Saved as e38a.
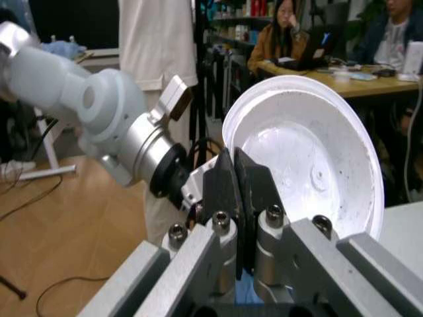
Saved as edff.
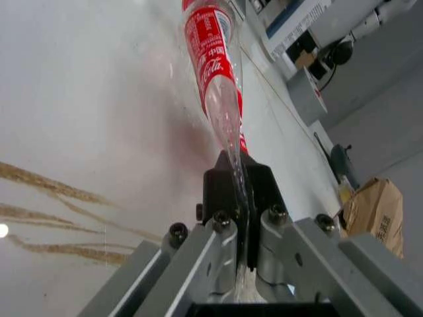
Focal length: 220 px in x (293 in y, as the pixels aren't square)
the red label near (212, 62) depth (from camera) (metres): 0.15
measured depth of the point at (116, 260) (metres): 0.09
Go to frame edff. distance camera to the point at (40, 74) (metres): 0.10
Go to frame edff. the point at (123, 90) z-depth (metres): 0.13
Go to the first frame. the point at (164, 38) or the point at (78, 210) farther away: point at (78, 210)
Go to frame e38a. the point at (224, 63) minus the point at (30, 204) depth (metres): 1.18
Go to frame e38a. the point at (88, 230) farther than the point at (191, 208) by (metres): 1.23
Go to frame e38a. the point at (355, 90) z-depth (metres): 1.13
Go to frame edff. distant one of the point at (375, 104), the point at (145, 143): point at (375, 104)
